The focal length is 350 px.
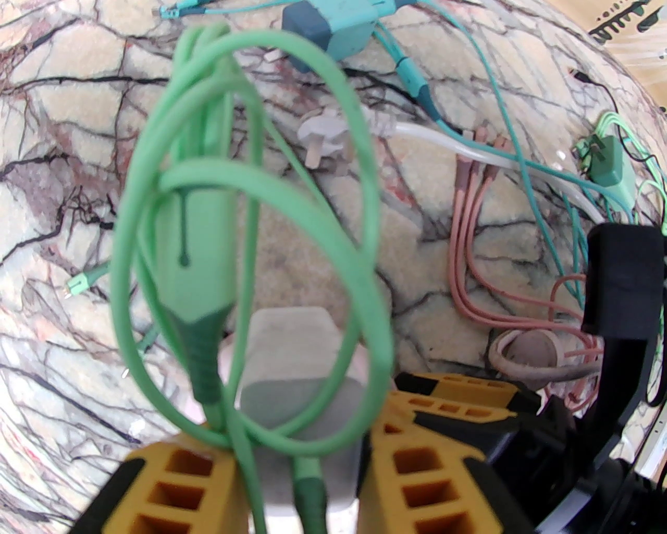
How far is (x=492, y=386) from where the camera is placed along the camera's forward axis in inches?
5.32

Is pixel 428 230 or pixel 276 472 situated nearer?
pixel 276 472

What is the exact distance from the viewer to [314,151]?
15.5cm

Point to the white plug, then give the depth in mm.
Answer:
(292, 360), 86 mm

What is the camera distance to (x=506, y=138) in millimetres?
179

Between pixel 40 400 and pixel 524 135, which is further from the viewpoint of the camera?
pixel 524 135

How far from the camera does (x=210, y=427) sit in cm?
6.9

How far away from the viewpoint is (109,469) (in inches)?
6.28

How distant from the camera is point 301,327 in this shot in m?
0.111

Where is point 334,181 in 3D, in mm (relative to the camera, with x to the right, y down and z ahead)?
(15, -39, 176)

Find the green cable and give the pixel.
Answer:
(359, 250)

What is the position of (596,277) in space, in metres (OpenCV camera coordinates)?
(0.111, 0.008, 0.094)

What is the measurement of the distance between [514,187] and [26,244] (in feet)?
1.008

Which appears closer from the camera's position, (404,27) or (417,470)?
(417,470)

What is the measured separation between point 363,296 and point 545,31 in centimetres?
32.9

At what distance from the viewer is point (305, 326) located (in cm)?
11.3

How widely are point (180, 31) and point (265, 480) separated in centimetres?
23.5

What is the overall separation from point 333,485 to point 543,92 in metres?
0.280

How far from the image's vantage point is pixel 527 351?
160mm
